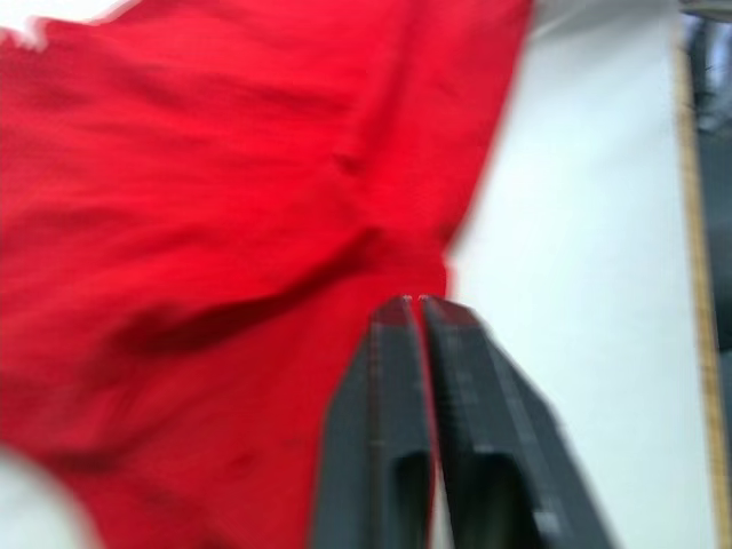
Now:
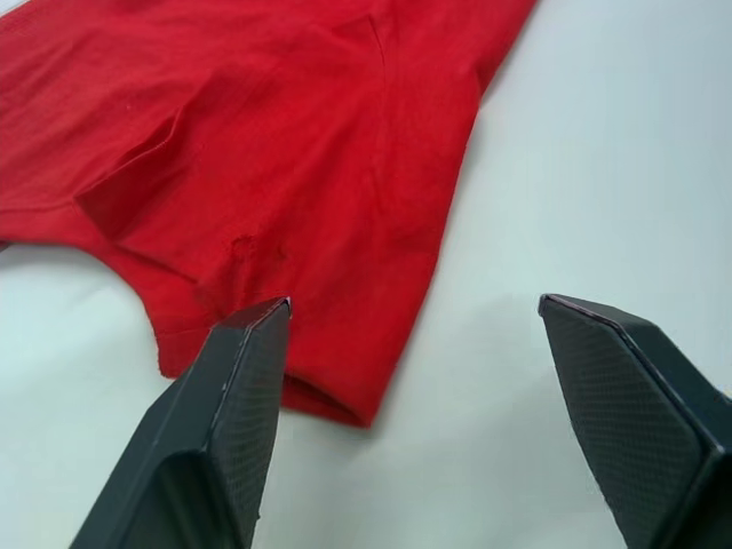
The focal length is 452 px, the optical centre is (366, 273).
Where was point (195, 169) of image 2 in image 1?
[79, 359]
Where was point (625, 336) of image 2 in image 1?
on the gripper
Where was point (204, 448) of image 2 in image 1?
on the gripper
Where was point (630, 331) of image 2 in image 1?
on the gripper
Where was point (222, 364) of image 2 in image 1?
on the gripper
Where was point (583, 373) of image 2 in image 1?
on the gripper
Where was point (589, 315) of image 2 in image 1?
on the gripper
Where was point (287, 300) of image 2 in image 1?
on the gripper
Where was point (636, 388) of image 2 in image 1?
on the gripper
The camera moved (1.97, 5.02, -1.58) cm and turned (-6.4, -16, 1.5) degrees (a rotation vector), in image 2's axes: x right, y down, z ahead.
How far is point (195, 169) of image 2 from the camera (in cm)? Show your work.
In image 1: (79, 359)
Lens distortion: small
Without the rotation = (79, 359) rotated by (6.4, 16, -1.5) degrees = (237, 305)
Shift in y = 305 - 169 = 136 px
Pixels from centre = 305 - 273 = 32 px
Depth = (focal length · move down - pixels from centre · move ahead) / shift = (452 · 5.02 - 32 · (-1.58)) / 136 = (2269.04 - (-50.56)) / 136 = 2319.6 / 136 = 17.1 cm
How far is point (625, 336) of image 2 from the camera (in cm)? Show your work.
In image 1: it moves with the camera, so can't triangulate
Depth by eye ≈ 7.0 cm
